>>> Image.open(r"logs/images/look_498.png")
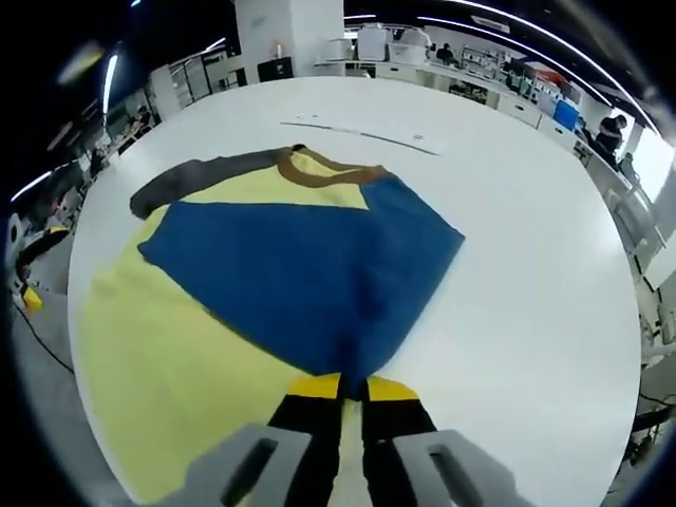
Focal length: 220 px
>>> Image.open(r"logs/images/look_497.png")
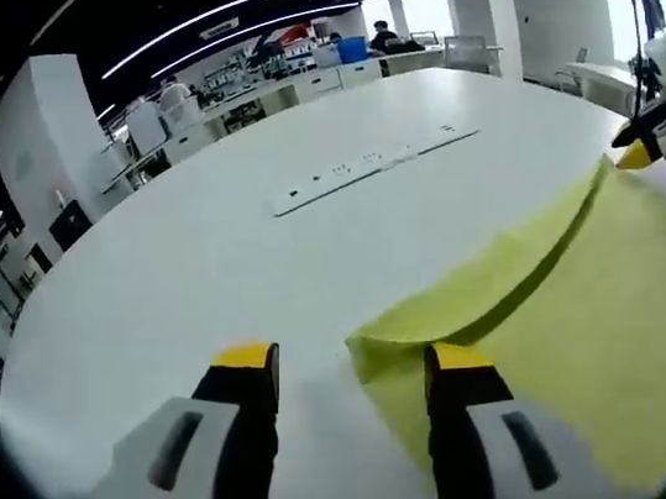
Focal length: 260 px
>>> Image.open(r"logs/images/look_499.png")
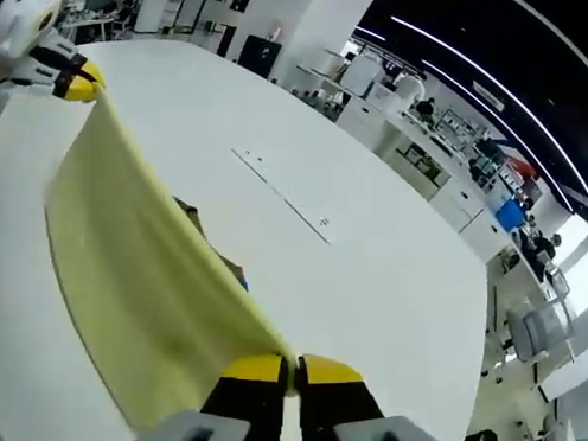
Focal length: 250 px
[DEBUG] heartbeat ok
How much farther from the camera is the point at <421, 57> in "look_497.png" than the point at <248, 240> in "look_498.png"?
194.0 cm

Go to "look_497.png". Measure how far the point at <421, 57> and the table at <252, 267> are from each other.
297.0 cm

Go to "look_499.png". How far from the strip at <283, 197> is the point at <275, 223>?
7.7 cm

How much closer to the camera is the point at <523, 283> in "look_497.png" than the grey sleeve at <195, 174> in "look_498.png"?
12.3 cm

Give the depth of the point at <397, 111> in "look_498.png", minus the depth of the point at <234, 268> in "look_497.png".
13.8 cm

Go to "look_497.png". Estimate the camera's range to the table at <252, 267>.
21.8 cm

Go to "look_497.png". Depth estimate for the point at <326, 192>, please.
26.9 cm

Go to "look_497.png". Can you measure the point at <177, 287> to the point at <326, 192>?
18.6 cm

